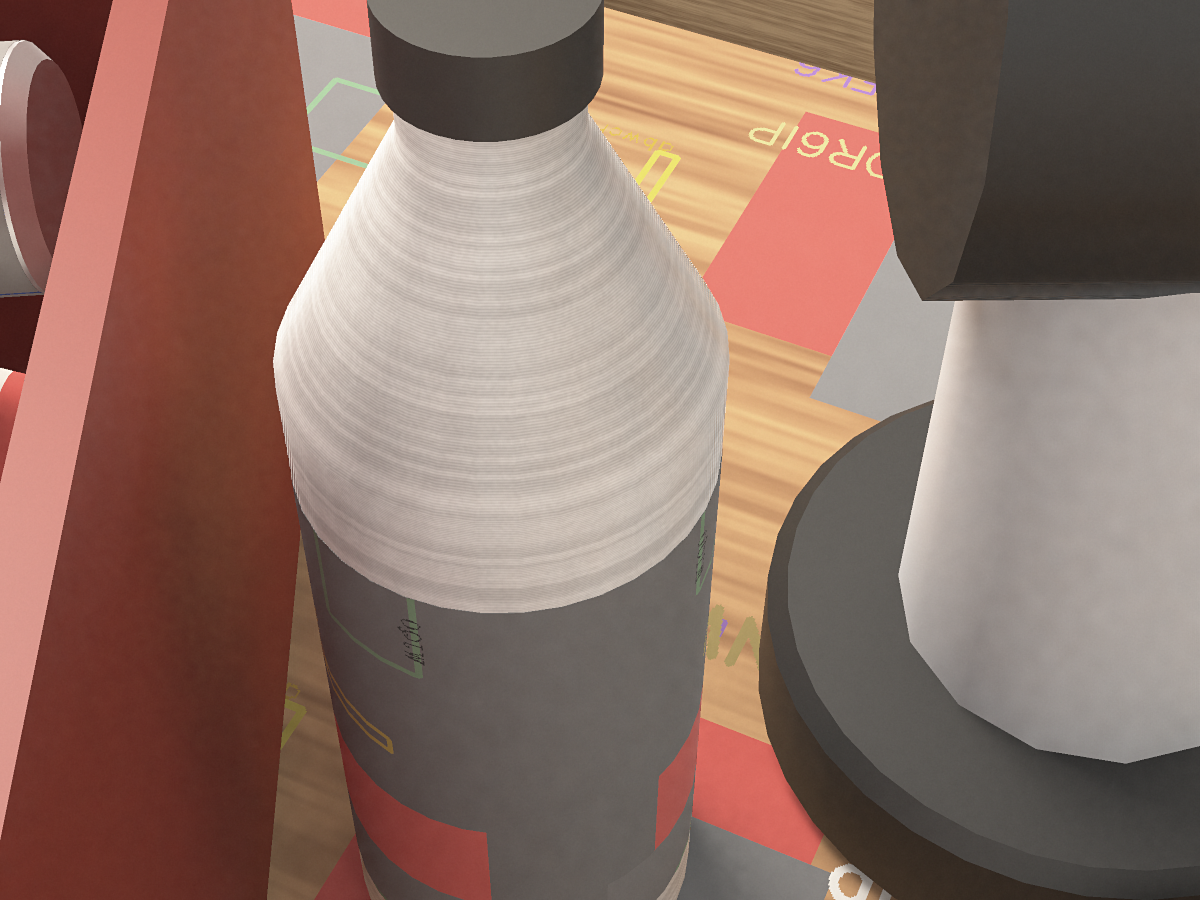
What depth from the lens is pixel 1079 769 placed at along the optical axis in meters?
0.367

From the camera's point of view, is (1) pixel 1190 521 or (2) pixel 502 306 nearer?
(2) pixel 502 306

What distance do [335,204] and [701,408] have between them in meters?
0.279

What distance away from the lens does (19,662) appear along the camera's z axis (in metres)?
0.216

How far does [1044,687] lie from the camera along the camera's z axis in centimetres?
35.6

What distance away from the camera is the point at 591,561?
0.892ft

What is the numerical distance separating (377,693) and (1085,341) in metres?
0.127

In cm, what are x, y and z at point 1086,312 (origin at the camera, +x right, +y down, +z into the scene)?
(7.6, -2.1, 29.1)

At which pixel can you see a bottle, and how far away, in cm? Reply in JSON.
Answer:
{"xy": [507, 473], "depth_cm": 25.8}

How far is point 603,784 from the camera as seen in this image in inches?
12.59

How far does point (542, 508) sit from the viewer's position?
0.261 meters

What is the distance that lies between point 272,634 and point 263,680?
0.016 metres

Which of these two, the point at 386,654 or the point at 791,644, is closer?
the point at 386,654

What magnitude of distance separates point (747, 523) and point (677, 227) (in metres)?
0.108

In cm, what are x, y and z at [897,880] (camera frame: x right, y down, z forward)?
(6.0, 8.7, 37.7)

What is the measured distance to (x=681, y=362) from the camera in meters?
0.267

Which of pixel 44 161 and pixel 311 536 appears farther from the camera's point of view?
pixel 44 161

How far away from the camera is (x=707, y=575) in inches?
12.17
